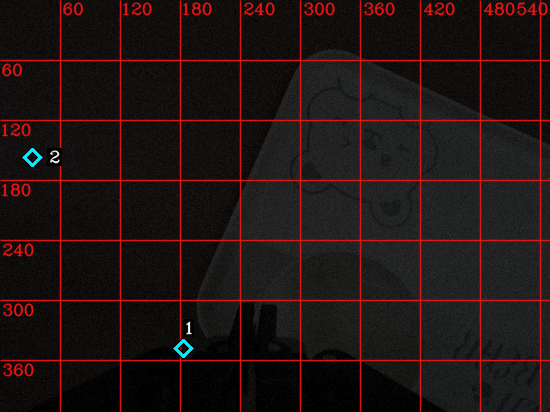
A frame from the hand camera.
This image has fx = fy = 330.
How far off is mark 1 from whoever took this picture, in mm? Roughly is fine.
215

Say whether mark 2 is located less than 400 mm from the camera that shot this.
Yep

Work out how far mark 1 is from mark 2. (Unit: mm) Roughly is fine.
162

